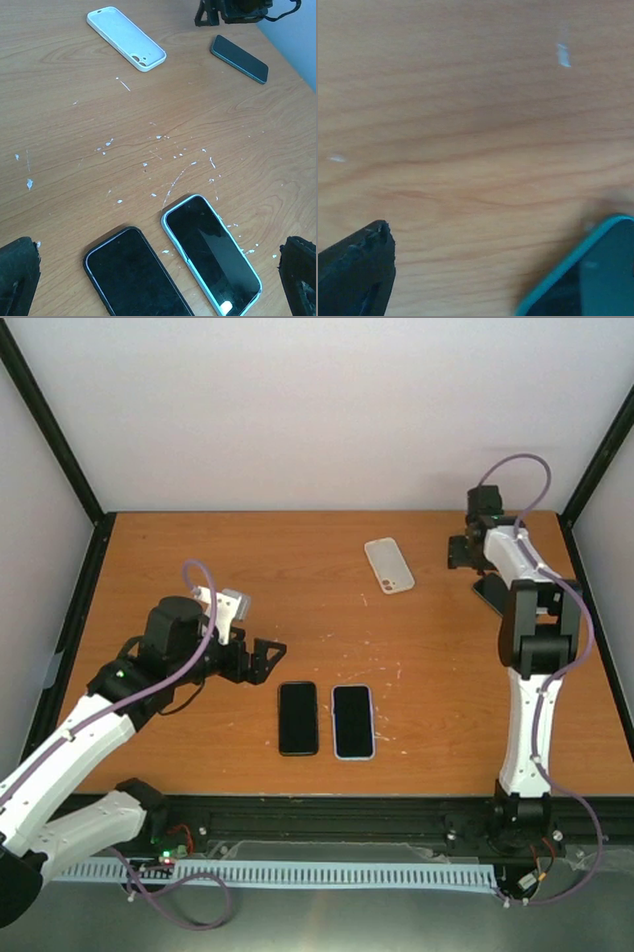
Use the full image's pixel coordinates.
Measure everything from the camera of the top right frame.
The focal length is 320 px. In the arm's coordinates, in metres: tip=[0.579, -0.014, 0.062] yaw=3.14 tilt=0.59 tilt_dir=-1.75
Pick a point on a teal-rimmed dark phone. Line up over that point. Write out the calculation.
Teal-rimmed dark phone: at (598, 280)
Spot straight below the gripper: (505, 211)
Offset right in the picture ≈ 0.040 m
Offset up in the picture ≈ -0.029 m
Picture right, in the arm's axes = (cos(yaw), sin(yaw)) = (cos(3.14), sin(3.14)) = (-1.000, 0.002)
Picture up, in the arm's axes = (-sin(yaw), cos(yaw)) = (-0.002, -1.000)
Move = offset right × picture right + offset up × picture up = 0.040 × (-1.000, 0.002) + (-0.029) × (-0.002, -1.000) = (-0.040, 0.029) m
New position = tip + move = (0.579, -0.014) + (-0.040, 0.029) = (0.539, 0.015) m
Length of the move = √((-0.040)² + 0.029²) = 0.049 m
Lined up before the move (within 0.02 m)? 0.049 ≥ 0.02, so no
